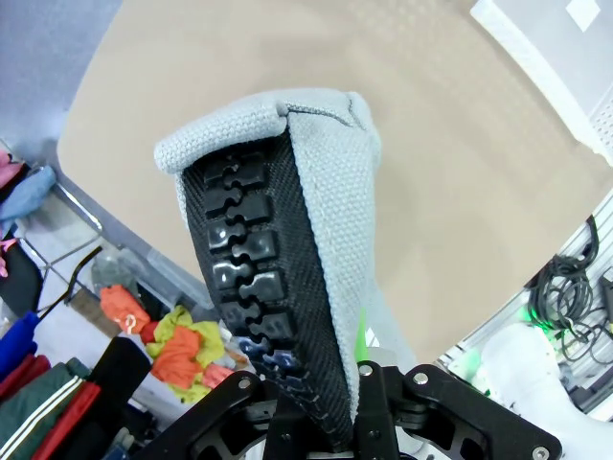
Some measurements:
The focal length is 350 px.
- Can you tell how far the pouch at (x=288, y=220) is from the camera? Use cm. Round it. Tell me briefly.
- Maybe 7 cm.
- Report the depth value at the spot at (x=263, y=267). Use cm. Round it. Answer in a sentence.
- I'd say 7 cm.
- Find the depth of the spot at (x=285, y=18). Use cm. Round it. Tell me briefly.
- Close to 29 cm.
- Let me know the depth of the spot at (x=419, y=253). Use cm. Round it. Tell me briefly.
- About 39 cm.
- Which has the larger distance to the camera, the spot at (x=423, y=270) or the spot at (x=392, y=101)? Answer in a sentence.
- I think the spot at (x=423, y=270).
